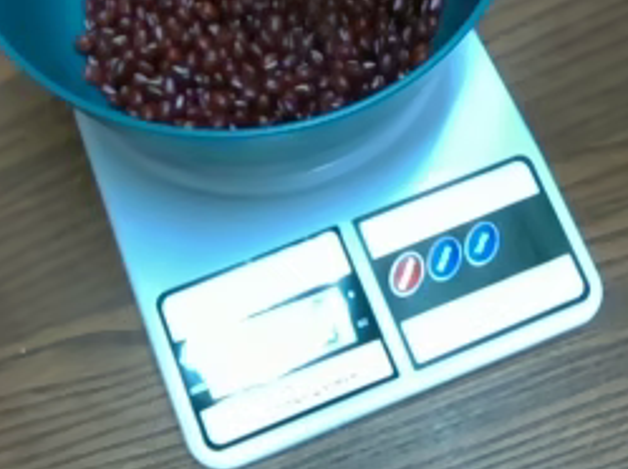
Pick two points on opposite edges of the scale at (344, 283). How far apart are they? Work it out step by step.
True span ≈ 15.0 cm
Opposite edges: (136, 298), (537, 154)
Apparent span = √((537 − 136)² + (298 − 154)²) = 426 px
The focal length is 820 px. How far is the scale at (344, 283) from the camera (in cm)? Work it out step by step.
Distance = focal length × true span ÷ apparent span = 820 × 15.0 ÷ 426 = 28.9 cm
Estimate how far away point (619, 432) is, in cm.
28.1
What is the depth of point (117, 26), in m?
0.285
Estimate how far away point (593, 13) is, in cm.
34.0
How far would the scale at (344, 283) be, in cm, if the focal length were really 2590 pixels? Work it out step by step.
Distance = focal length × true span ÷ apparent span = 2590 × 15.0 ÷ 426 = 91.2 cm
